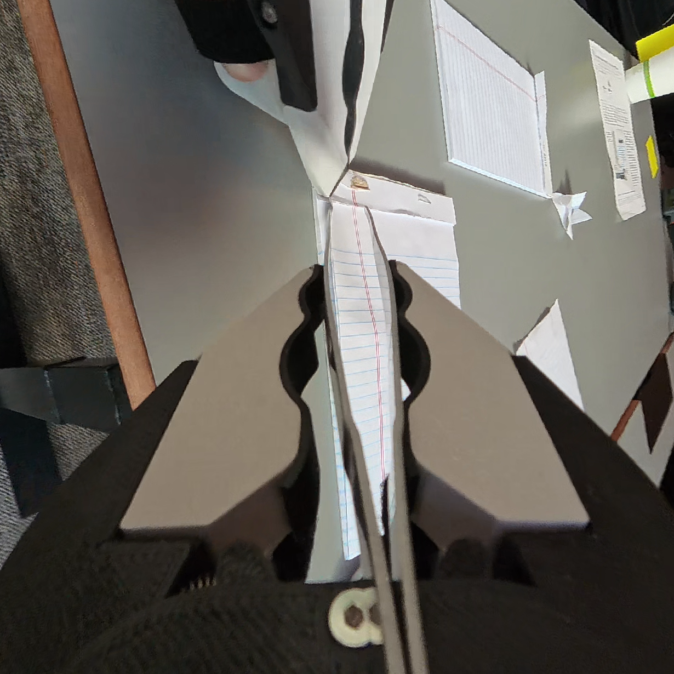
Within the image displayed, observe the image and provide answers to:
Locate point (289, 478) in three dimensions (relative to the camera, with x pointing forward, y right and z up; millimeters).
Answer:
(73, -7, -22)

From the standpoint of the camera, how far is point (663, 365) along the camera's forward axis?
0.810 m

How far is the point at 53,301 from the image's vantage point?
3.473 feet

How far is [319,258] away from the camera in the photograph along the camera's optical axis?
228 mm

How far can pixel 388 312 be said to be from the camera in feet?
0.841

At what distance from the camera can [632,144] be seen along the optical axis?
76.5cm

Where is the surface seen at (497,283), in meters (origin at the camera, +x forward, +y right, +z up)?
(0.362, 0.136, 0.047)

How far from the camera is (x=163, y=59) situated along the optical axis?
0.577 ft

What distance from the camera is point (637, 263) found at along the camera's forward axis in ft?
2.377

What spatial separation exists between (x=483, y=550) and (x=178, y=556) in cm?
4.1

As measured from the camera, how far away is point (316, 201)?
0.226 m

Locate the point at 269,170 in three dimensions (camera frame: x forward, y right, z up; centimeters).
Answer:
(20.9, -3.2, 8.1)

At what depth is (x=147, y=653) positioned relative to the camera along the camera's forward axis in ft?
0.167

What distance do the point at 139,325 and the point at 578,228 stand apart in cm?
53.1

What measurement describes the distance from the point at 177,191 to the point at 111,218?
0.095 ft
